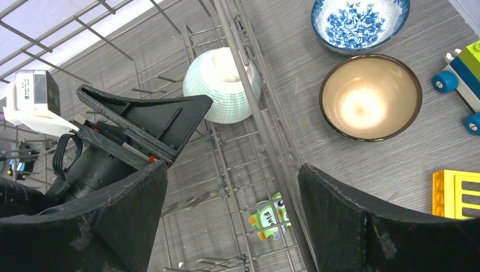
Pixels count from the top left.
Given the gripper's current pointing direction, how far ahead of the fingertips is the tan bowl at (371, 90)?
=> roughly 7.1 in
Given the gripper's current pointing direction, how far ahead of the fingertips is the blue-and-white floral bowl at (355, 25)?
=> roughly 11.1 in
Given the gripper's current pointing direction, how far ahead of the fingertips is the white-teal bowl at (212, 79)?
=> roughly 6.5 in
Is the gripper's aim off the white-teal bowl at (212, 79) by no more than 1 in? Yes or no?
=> no
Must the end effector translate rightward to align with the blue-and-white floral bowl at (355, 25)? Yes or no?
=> yes
